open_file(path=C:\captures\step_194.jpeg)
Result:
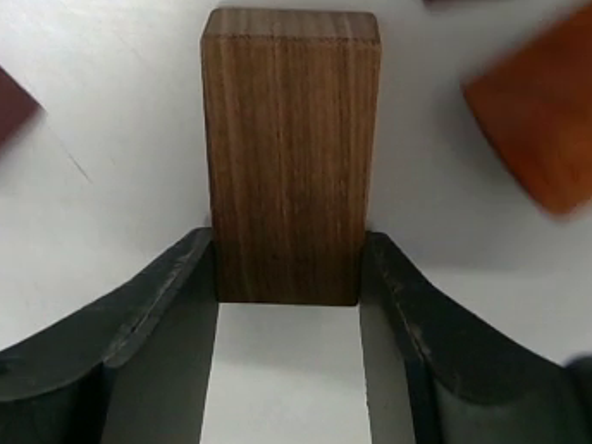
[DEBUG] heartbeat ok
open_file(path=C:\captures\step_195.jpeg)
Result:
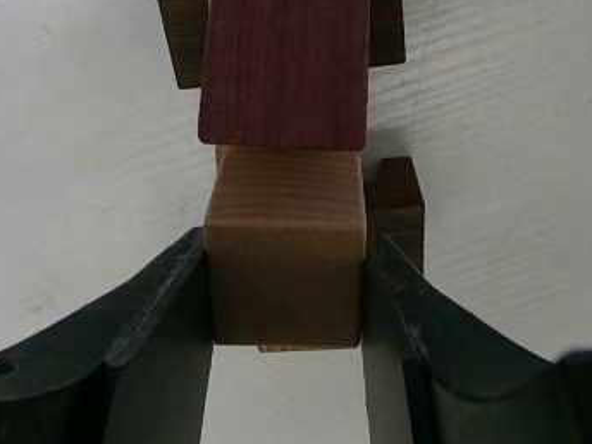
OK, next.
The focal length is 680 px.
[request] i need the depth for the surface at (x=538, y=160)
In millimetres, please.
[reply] 216
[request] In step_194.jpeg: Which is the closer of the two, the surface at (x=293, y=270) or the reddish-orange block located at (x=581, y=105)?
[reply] reddish-orange block located at (x=581, y=105)
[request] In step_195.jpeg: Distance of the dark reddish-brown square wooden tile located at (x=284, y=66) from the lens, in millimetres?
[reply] 120
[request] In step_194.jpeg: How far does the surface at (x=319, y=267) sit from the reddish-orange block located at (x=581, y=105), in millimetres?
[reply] 59
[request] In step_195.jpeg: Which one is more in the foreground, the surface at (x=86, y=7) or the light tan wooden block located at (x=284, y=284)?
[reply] light tan wooden block located at (x=284, y=284)
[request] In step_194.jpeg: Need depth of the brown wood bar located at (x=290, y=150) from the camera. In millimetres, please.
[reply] 122
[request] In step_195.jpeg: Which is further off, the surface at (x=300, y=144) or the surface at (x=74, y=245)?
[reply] surface at (x=74, y=245)
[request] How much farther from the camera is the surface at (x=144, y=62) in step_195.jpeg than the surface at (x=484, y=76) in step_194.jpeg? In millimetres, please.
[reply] 79
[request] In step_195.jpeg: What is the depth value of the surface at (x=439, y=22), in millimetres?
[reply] 192
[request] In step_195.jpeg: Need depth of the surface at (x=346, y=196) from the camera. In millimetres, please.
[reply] 130
